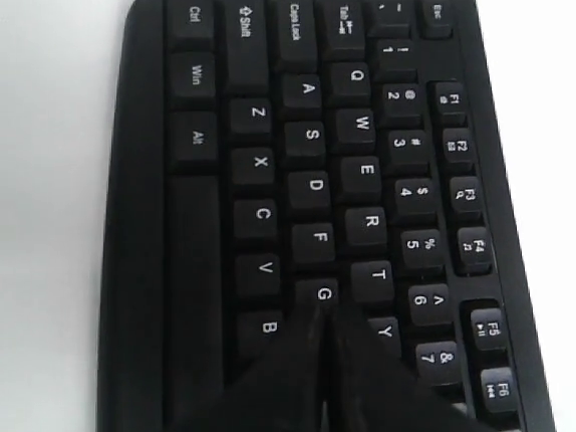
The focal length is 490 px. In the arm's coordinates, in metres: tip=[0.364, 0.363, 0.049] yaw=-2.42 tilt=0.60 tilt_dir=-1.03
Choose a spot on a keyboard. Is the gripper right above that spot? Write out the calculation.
Keyboard: pixel (306, 151)
Where the gripper would land: (306, 354)
Error right in the picture ≈ -0.002 m
Error up in the picture ≈ 0.069 m
Picture right, in the arm's axes = (cos(yaw), sin(yaw)) = (cos(-2.42), sin(-2.42)) = (-0.751, -0.661)
Picture up, in the arm's axes = (-sin(yaw), cos(yaw)) = (0.661, -0.751)
Move = error right × picture right + error up × picture up = -0.002 × (-0.751, -0.661) + 0.069 × (0.661, -0.751) = (0.047, -0.050) m
New position = tip + move = (0.364, 0.363) + (0.047, -0.050) = (0.411, 0.313) m
Length of the move = √(0.047² + (-0.050)²) = 0.069 m
Lined up (within 0.02 m)? 0.069 ≥ 0.02, so no
